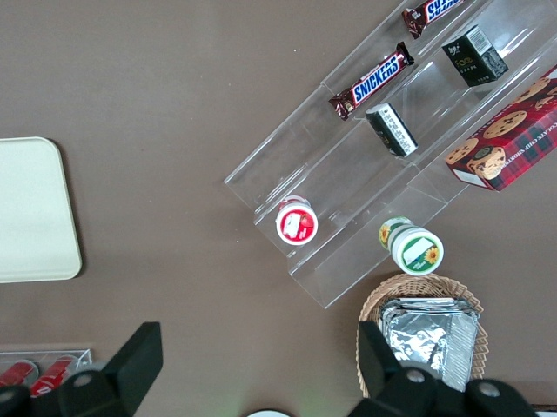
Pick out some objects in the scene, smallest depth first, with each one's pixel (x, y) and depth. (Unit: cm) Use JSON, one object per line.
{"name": "white green lidded container", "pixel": [416, 250], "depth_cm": 37.4}
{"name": "small black box", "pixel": [385, 122], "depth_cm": 40.9}
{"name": "white red lidded container", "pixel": [296, 221], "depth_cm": 41.2}
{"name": "brown chocolate bar", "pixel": [345, 102], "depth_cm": 49.3}
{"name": "clear plastic bin", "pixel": [312, 129], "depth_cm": 58.0}
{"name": "foil wrapped package", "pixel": [437, 335], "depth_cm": 58.9}
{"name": "clear plastic tray", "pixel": [348, 176], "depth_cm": 60.0}
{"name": "round wicker basket", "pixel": [403, 285], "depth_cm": 62.8}

